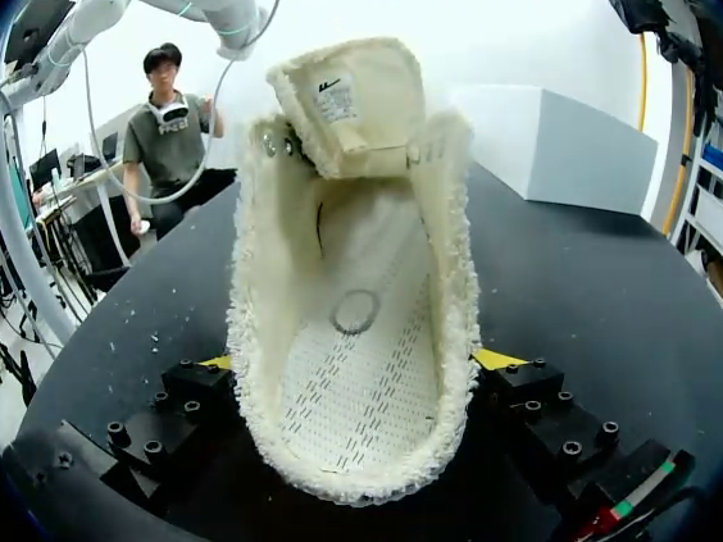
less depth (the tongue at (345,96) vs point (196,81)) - The tongue at (345,96)
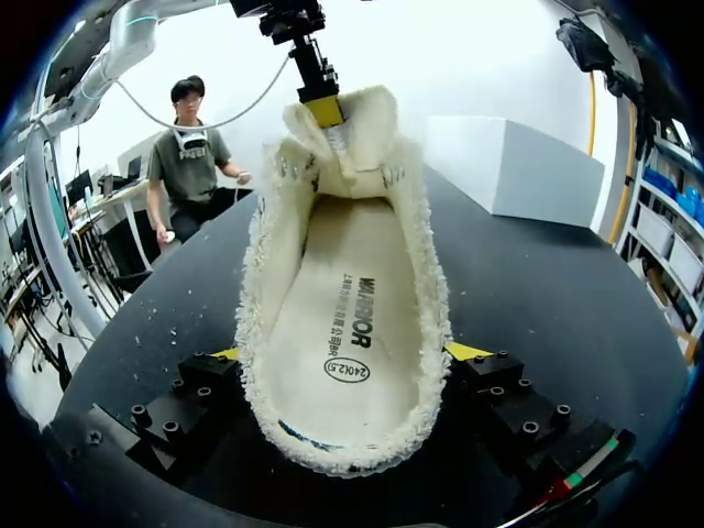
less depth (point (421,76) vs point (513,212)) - Point (513,212)
